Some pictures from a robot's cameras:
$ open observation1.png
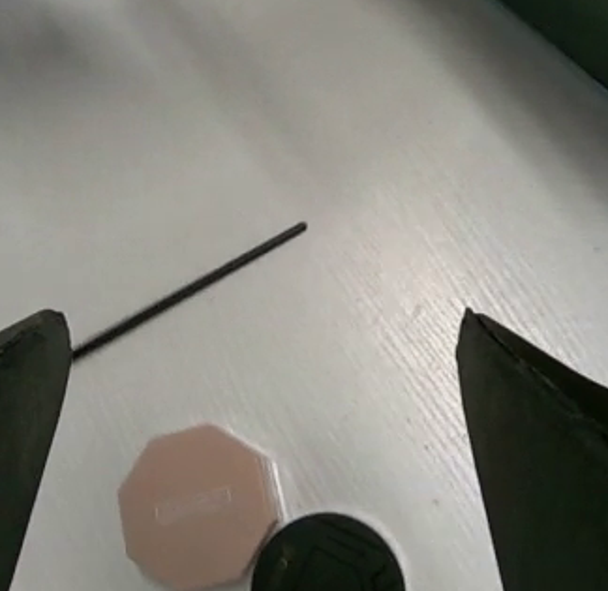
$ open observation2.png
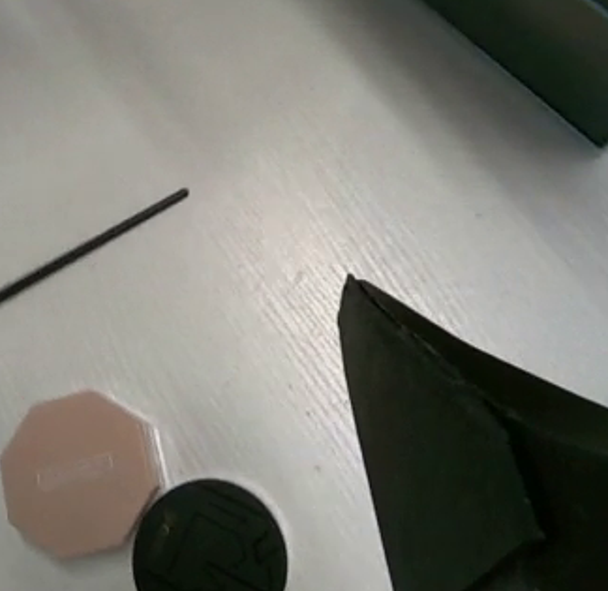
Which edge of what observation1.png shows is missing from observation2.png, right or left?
left
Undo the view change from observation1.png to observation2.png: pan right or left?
left
